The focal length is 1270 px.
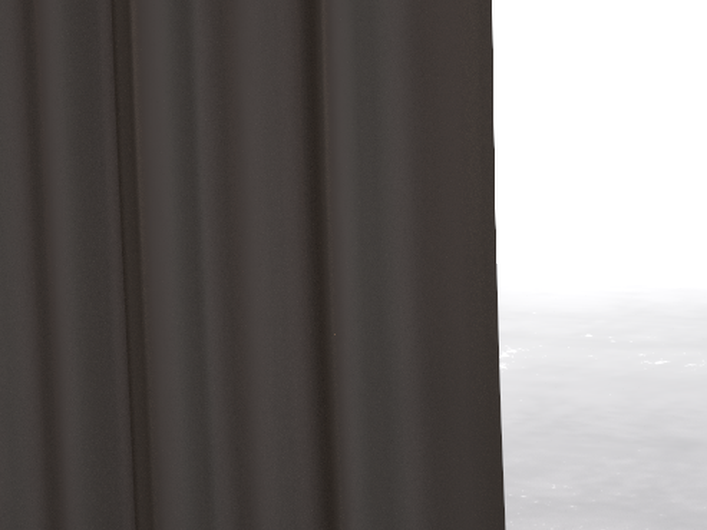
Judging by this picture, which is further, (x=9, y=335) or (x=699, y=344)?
(x=699, y=344)

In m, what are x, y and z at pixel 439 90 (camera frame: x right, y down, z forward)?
(0.04, -0.09, 0.63)

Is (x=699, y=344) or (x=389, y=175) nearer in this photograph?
(x=389, y=175)

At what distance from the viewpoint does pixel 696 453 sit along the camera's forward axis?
364cm

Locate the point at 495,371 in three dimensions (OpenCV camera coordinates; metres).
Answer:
(0.07, 0.05, 0.62)

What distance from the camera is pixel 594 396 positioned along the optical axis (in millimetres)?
4325

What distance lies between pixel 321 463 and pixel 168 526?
0.09 metres

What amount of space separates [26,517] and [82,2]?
0.31m

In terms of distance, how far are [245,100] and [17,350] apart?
21cm

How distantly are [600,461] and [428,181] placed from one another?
120 inches

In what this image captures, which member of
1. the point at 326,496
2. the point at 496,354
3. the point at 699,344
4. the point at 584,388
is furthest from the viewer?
the point at 699,344

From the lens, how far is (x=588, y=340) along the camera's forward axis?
5.28 m

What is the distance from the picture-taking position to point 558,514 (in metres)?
3.13

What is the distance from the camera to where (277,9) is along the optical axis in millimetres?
669

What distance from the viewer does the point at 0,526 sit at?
2.46ft

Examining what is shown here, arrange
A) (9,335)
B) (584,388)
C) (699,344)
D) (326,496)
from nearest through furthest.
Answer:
(326,496) < (9,335) < (584,388) < (699,344)

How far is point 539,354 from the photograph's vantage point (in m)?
5.01

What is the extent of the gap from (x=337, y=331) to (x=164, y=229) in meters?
0.11

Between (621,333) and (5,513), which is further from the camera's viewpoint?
(621,333)

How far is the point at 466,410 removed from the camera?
65 centimetres

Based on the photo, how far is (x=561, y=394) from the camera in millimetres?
4351

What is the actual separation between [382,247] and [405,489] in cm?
13

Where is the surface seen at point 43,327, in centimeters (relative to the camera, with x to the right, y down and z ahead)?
(-18, 4, 74)
